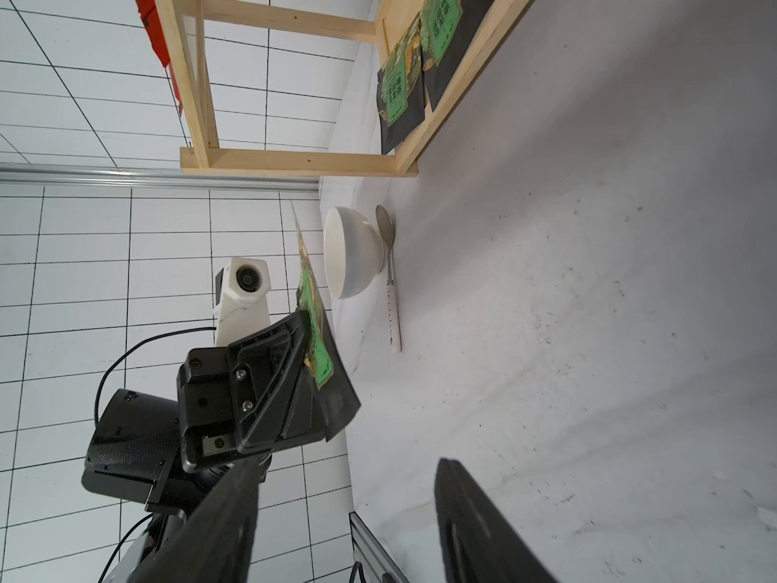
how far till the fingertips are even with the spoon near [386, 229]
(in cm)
About 35.2 cm.
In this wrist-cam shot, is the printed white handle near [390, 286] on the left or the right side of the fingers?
Right.
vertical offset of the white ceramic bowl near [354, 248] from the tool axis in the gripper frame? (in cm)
4.7 cm down.
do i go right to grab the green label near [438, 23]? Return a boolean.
True
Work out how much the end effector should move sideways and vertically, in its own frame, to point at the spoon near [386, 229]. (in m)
0.048 m to the right, 0.034 m down.
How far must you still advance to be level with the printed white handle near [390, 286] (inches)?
About 12.4 in.
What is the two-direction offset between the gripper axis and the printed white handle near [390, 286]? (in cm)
5.2 cm to the right, 9.3 cm down.
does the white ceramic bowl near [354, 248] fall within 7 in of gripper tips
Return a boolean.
False
